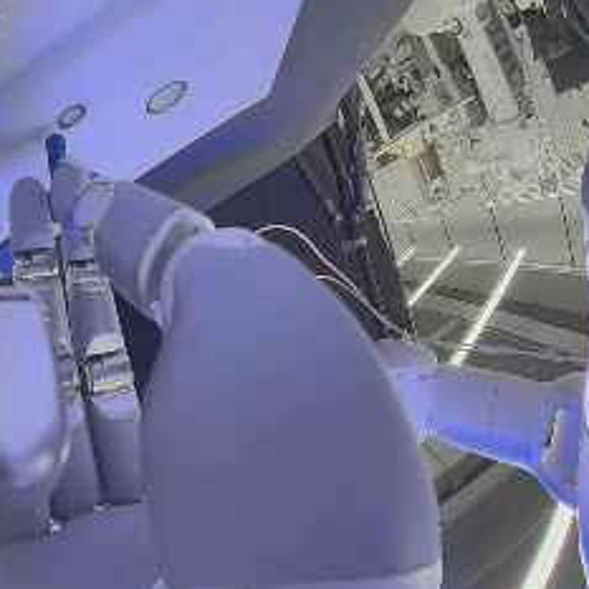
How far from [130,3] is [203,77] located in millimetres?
81

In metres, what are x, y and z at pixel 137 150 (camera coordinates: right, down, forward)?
(-0.092, -0.073, 0.186)

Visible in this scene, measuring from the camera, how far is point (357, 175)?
2.300ft

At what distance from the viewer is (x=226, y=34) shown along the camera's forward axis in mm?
139

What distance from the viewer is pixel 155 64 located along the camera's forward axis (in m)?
0.121

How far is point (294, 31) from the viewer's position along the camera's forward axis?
7.22 inches

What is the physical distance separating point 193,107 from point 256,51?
0.151 ft

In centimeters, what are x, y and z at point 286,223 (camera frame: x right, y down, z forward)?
(-1.3, -11.4, 70.2)

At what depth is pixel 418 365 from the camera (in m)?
0.484

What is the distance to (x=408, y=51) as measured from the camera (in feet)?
11.132

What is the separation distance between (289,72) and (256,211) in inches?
17.33

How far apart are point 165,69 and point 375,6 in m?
0.173

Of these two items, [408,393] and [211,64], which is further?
[408,393]

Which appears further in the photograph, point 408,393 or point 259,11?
point 408,393

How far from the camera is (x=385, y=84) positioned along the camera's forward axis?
3524 mm

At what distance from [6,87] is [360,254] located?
71.8 cm

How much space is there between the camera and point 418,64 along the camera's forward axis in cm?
339.2

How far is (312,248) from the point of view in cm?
73.0

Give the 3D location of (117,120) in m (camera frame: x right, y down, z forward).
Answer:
(-0.078, -0.067, 0.136)

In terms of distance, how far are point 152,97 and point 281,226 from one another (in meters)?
0.550
